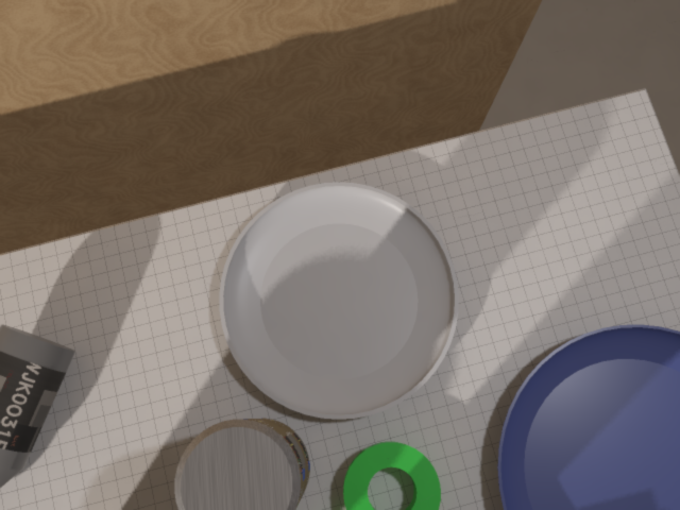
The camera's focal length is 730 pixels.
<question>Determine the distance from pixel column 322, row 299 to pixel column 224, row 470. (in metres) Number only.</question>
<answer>0.168</answer>
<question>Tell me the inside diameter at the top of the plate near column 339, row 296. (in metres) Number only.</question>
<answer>0.160</answer>
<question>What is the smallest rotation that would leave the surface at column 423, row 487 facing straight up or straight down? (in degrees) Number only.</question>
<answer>0</answer>
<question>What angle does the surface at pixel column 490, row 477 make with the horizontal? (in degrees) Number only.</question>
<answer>0</answer>
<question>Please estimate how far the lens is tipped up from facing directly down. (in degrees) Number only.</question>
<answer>12</answer>
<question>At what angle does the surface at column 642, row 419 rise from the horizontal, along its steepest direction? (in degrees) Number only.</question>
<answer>0</answer>
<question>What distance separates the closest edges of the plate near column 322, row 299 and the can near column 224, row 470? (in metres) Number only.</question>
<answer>0.011</answer>
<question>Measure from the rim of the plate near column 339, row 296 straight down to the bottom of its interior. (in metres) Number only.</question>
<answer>0.014</answer>
